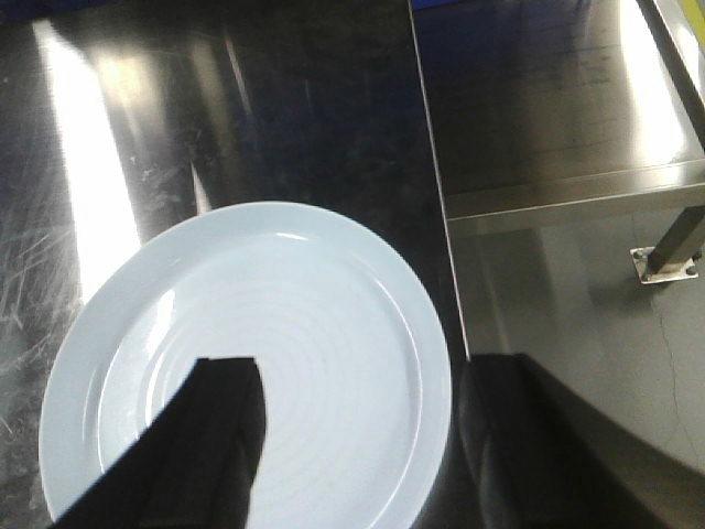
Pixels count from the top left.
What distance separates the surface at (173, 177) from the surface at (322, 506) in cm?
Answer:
Roughly 20.6 centimeters.
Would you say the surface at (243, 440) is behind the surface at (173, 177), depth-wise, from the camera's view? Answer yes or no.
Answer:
No.
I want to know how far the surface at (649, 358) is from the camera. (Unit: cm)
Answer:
Roughly 99.4 centimeters.
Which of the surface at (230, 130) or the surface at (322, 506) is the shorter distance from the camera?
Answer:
The surface at (322, 506).
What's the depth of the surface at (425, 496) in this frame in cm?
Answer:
Roughly 21.9 centimeters.
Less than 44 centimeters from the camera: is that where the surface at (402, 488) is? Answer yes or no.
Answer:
Yes.
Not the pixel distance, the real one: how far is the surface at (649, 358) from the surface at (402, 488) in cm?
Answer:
Roughly 93.0 centimeters.
